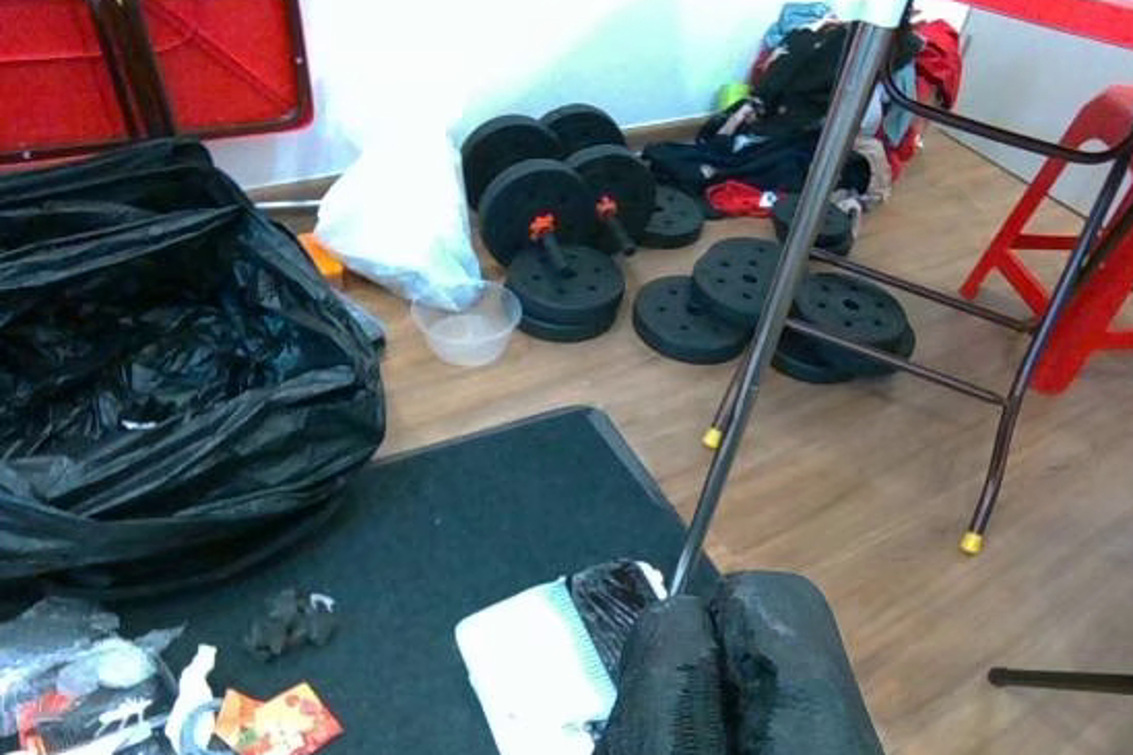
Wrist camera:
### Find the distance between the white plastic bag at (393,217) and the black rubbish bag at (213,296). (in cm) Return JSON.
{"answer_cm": 35.4}

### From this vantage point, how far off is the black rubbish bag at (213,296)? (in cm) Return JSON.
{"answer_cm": 108.5}

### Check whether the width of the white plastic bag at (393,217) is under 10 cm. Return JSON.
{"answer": false}

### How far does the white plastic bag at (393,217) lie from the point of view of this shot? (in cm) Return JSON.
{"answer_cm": 134.9}

